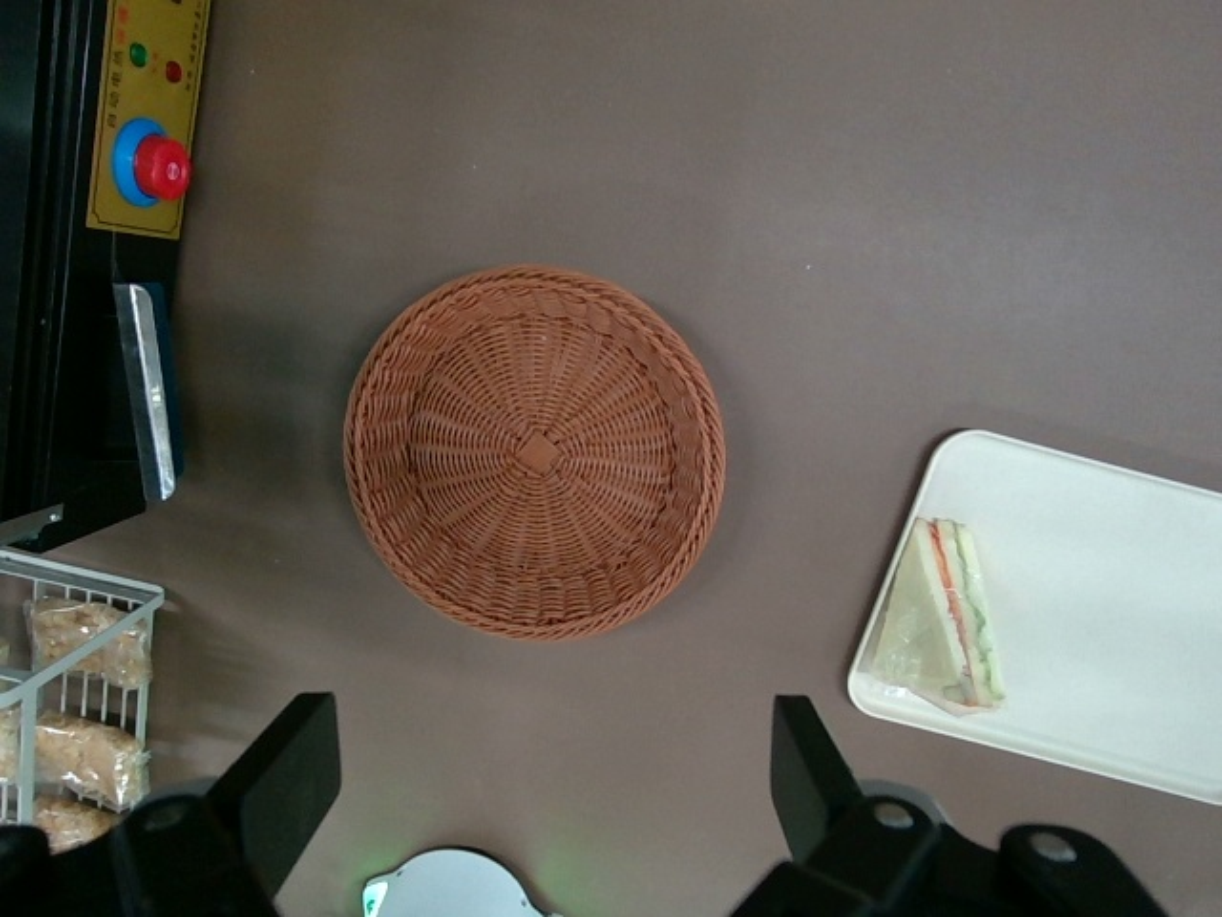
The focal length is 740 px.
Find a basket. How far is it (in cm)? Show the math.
Location: (537, 447)
Endpoints: (346, 452), (722, 452)
Span in the image = 722 - 346 = 376 px
Real span: about 28.9 cm
Depth = focal length * real span / span in the image = 740 * 28.9 / 376 = 56.9 cm
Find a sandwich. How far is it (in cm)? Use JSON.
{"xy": [936, 650], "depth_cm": 55.9}
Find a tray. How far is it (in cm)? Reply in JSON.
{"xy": [1100, 568], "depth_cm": 61.2}
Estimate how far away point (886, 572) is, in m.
0.626
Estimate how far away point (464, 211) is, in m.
0.576
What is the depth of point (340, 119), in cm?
56.5
